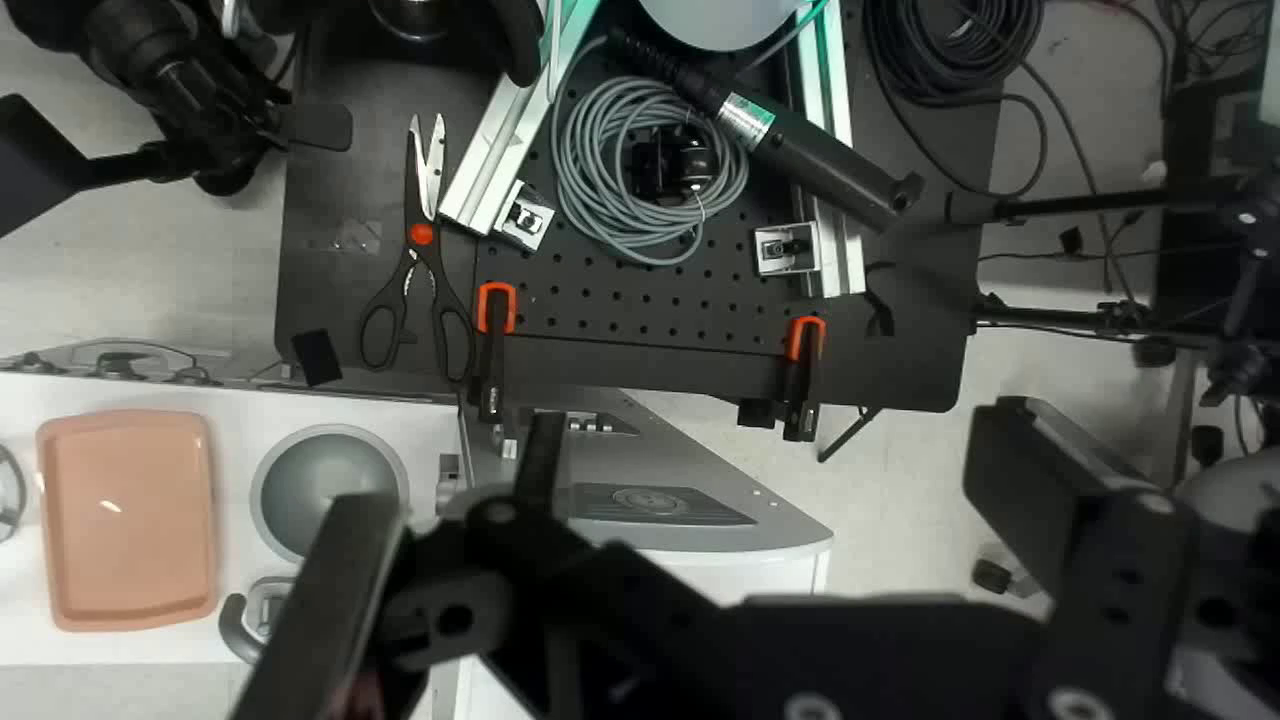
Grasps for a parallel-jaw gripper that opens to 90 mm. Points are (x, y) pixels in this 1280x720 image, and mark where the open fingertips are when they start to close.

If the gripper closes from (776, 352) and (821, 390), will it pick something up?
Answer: Yes

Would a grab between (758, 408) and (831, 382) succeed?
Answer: Yes

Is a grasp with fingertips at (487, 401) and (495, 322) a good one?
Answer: No

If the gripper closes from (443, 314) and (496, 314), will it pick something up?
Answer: No

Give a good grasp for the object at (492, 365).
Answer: [[465, 350], [516, 352]]

